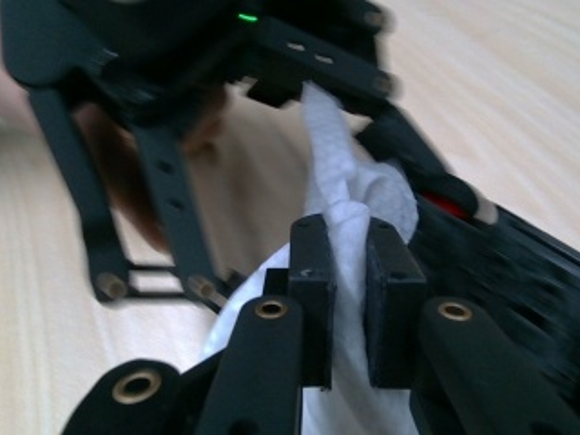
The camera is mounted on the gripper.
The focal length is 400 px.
Say the depth of the spot at (178, 149). Measure in cm. Roughly is fine. Return JSON. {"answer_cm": 11}
Let me know whether the white wipe seen at (365, 194) is farther from the camera than 5 cm. Return JSON. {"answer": true}
The white wipe seen at (365, 194) and the spot at (98, 363): distance? Measure in cm. Roughly is fine. Return JSON. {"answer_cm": 12}
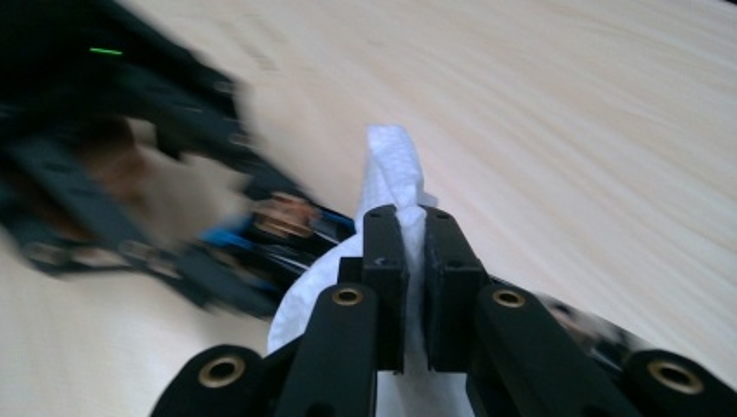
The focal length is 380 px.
Say the depth of the spot at (49, 252). Measure in cm. Roughly is fine. Return JSON. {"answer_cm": 11}
Let me know whether the spot at (190, 320) is farther from the camera than 9 cm. Return JSON. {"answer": true}
The spot at (98, 188) and the spot at (287, 138): distance? Measure in cm. Roughly is fine. Return JSON. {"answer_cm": 14}
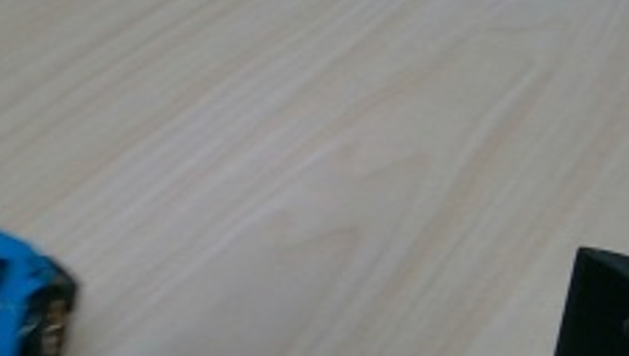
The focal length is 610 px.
Say the depth of the pale wooden desk seen at (257, 104). Measure in cm. Roughly is fine. Return JSON. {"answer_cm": 23}
Let me know whether the spot at (140, 310) is farther from the camera than 31 cm. Return JSON. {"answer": false}
The spot at (566, 212) and the pale wooden desk seen at (257, 104): distance? Measure in cm. Roughly is fine. Return JSON. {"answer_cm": 11}
